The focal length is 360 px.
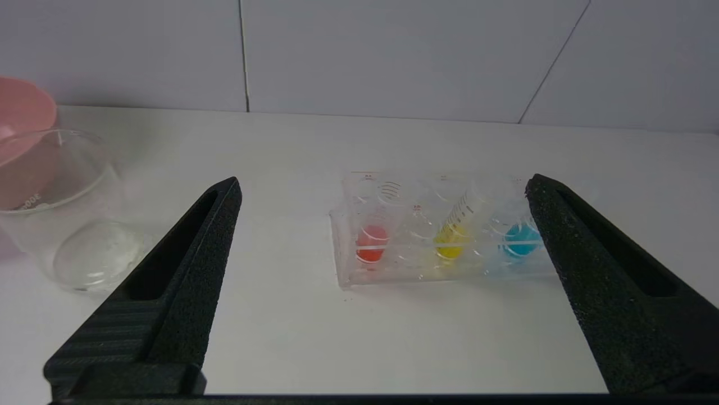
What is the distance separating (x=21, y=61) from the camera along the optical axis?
0.39 m

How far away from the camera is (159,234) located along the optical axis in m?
0.34

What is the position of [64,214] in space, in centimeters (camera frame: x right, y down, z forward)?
(-25.2, 1.2, 31.0)

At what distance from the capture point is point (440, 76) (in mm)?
479

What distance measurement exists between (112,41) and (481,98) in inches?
18.11

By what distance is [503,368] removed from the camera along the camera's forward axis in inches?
12.08

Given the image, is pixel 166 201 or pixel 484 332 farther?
pixel 166 201

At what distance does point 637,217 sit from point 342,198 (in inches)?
14.98

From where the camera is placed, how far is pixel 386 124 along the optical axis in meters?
0.51

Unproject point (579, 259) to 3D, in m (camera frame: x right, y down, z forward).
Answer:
(0.057, 0.015, 0.091)

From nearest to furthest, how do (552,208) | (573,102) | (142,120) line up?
1. (552,208)
2. (142,120)
3. (573,102)

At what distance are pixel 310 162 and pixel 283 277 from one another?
15.5 cm

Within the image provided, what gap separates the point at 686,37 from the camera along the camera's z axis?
0.49 metres

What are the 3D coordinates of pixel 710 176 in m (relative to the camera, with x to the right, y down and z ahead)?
(0.542, -0.035, 0.548)

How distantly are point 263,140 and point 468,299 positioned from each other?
0.974 ft

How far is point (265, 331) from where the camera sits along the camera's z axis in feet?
0.98

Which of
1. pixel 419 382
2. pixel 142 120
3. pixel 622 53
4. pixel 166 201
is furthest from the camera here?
pixel 622 53

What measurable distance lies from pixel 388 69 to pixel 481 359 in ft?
1.13

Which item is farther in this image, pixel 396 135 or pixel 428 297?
pixel 396 135

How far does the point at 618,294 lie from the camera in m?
0.08

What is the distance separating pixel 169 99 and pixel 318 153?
0.20 meters

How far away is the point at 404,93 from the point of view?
491 mm

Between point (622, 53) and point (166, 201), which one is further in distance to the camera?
point (622, 53)
